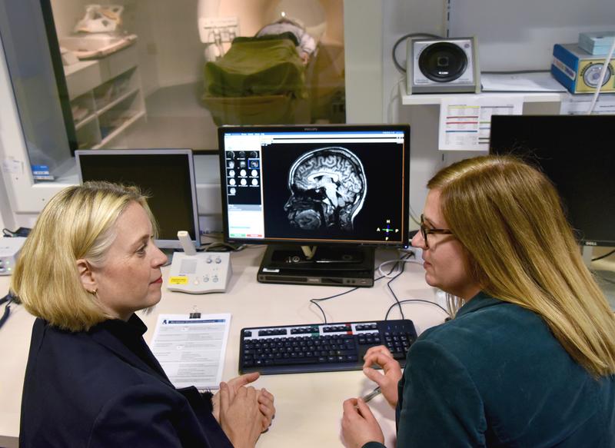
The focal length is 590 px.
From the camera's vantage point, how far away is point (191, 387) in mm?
1325

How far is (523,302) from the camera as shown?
3.30 feet

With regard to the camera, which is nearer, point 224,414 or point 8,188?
point 224,414

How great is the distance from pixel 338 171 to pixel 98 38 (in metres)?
1.16

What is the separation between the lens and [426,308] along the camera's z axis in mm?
1709

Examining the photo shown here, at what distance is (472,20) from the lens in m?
1.85

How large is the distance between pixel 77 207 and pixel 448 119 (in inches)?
45.0

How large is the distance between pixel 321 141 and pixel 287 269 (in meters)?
0.43

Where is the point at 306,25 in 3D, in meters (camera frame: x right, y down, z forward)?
(0.00, -0.70, 2.08)

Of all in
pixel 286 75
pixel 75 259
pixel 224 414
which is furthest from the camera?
pixel 286 75

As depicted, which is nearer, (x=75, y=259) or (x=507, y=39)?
(x=75, y=259)

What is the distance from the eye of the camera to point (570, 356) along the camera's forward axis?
983 mm

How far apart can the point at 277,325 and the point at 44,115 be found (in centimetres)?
134

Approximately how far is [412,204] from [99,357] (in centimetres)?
135

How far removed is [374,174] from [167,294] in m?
0.75

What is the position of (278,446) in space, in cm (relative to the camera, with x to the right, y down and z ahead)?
(-6, 47, 124)

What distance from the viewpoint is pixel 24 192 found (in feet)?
7.38

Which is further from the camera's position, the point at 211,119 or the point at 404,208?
the point at 211,119

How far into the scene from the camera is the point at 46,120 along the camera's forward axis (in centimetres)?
229

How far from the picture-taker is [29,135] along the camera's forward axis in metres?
2.23

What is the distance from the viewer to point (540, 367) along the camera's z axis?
0.95m

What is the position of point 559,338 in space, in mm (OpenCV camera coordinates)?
(423, 192, 983)

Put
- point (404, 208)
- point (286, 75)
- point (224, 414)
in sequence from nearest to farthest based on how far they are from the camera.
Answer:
point (224, 414)
point (404, 208)
point (286, 75)
